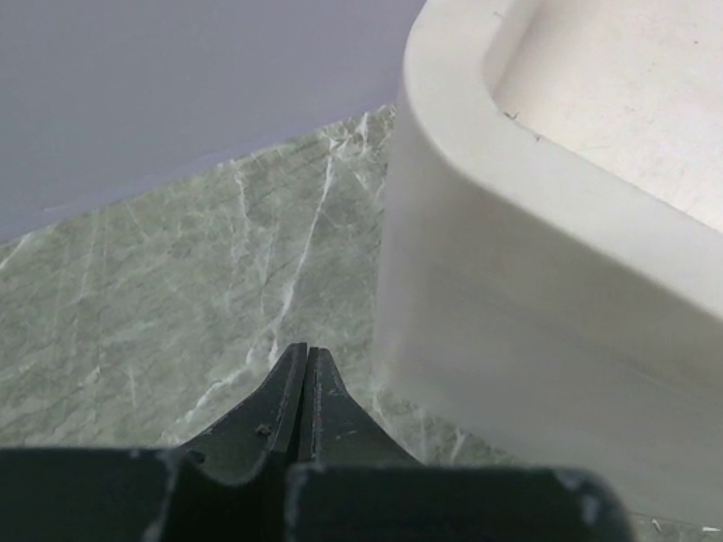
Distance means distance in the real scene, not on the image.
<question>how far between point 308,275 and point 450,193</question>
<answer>285 millimeters.</answer>
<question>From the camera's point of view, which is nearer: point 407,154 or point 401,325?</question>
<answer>Point 407,154.</answer>
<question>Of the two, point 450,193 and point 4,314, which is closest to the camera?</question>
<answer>Point 450,193.</answer>
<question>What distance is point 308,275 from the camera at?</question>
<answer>379 millimeters.</answer>
